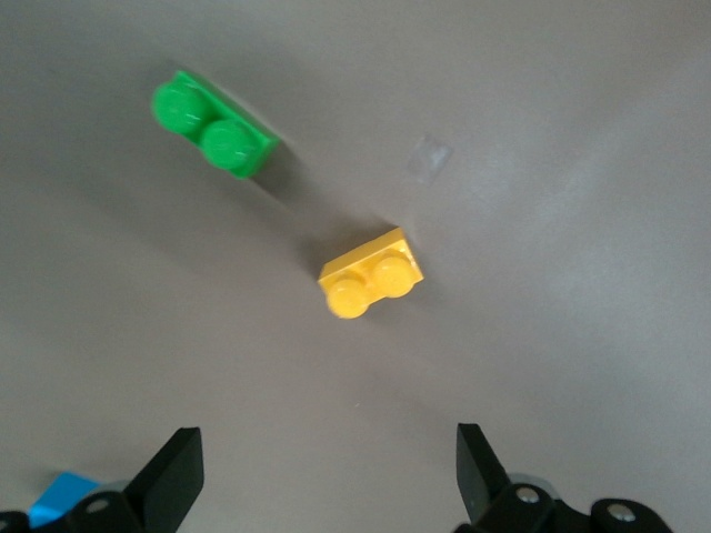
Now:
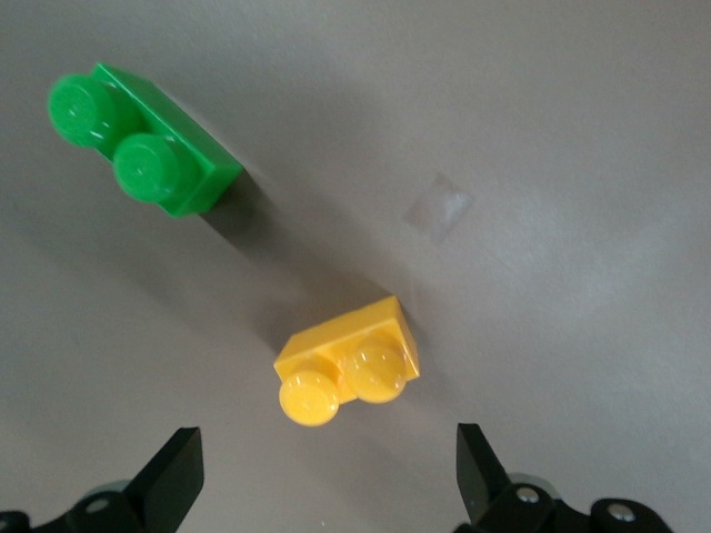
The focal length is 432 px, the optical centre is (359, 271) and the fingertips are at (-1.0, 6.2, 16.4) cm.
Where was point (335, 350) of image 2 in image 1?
[362, 266]
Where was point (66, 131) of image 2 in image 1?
[169, 124]
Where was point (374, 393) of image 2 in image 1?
[393, 290]
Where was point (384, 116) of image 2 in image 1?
[383, 92]
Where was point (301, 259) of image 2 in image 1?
[327, 205]
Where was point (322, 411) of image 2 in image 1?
[358, 307]
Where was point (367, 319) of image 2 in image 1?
[382, 243]
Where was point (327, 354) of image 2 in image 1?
[357, 269]
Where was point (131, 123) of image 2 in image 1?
[207, 114]
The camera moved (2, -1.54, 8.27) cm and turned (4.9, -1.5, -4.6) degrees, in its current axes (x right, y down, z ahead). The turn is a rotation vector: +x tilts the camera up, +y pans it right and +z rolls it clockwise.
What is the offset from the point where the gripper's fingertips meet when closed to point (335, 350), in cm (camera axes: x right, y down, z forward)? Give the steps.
Match in image 1: (362, 266)
Lens distortion: small
Corrected for the turn = (362, 266) rotated by (-4.9, 1.5, 4.6) degrees = (372, 304)
Parallax in y = 304 - 350 = -46 px
Pixels from centre = 304 - 271 = 33 px
Depth = (focal length * move down - pixels from centre * move ahead) / parallax = (432 * (-1.54) - 33 * 8.27) / (-46) = (-665.28 - 272.91) / (-46) = -938.19 / (-46) = 20.4 cm
Right of the camera = (x - centre x) * depth / focal length = (335 - 359) * 20.4 / 432 = -1.1 cm
Down from the camera = (y - centre y) * depth / focal length = (350 - 271) * 20.4 / 432 = 3.7 cm
From the fingertips = (right, down, depth) - fingertips = (-1.1, 3.7, 20.4) - (-1.0, 6.2, 16.4) = (-0.1, -2.5, 4.0) cm
Would closing now pinch that exact spot? no
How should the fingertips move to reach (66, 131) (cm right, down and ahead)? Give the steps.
Match in image 1: (169, 124)
Lens distortion: small
Corrected for the turn = (169, 124) rotated by (-4.9, 1.5, 4.6) degrees = (198, 152)
Parallax in x = 198 - 66 = 132 px
Pixels from centre = 198 - 359 = -161 px
Depth = (focal length * move right - pixels from centre * move ahead) / parallax = (432 * 2 - (-161) * 8.27) / 132 = (864 - (-1331.47)) / 132 = 2195.47 / 132 = 16.6 cm
Right of the camera = (x - centre x) * depth / focal length = (66 - 359) * 16.6 / 432 = -11.3 cm
Down from the camera = (y - centre y) * depth / focal length = (131 - 271) * 16.6 / 432 = -5.4 cm
From the fingertips = (right, down, depth) - fingertips = (-11.3, -5.4, 16.6) - (-1.0, 6.2, 16.4) = (-10.3, -11.6, 0.2) cm
Would closing now pinch that exact spot? no
